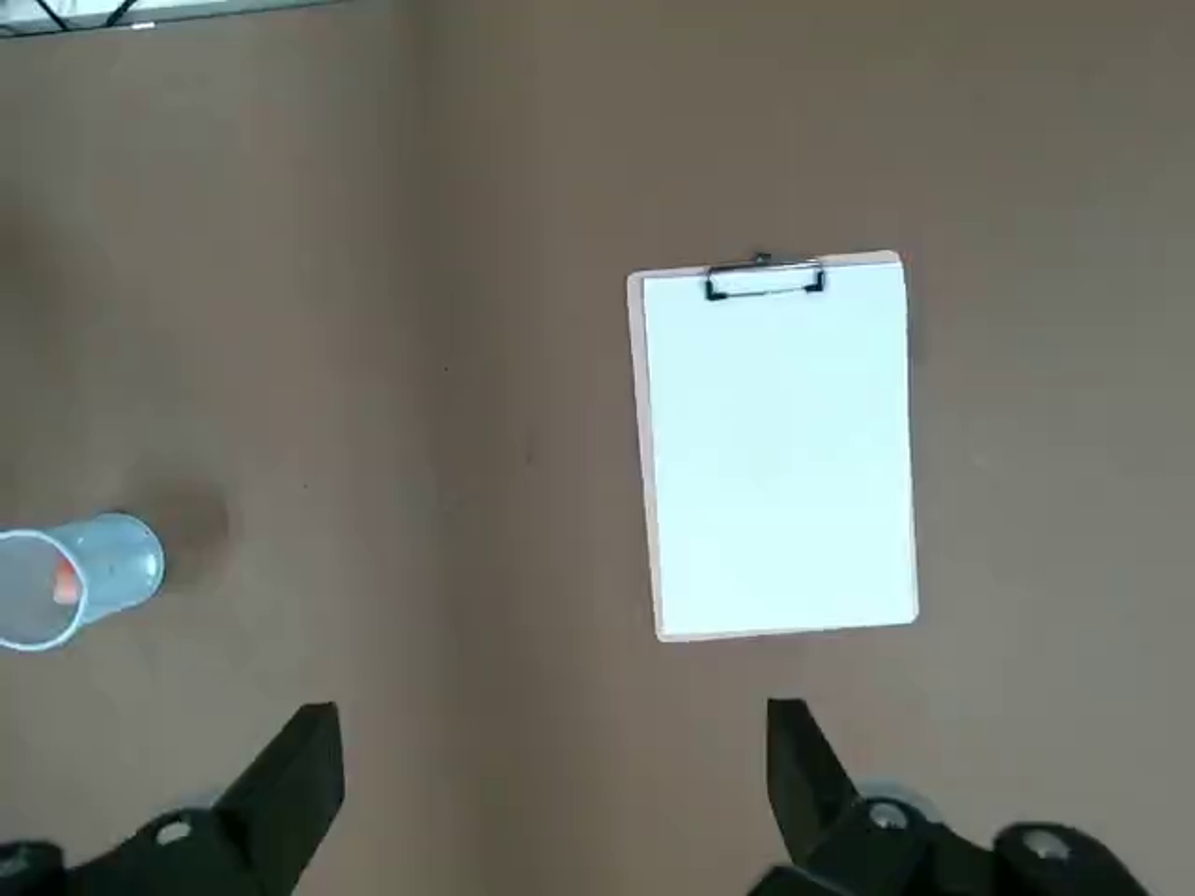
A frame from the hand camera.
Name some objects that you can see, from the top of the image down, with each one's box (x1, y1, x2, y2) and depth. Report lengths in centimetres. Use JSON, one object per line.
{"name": "white clipboard", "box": [627, 252, 919, 640], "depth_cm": 59.4}
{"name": "clear plastic cup", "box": [0, 513, 164, 651], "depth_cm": 55.4}
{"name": "orange object", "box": [52, 556, 82, 605], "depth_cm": 55.1}

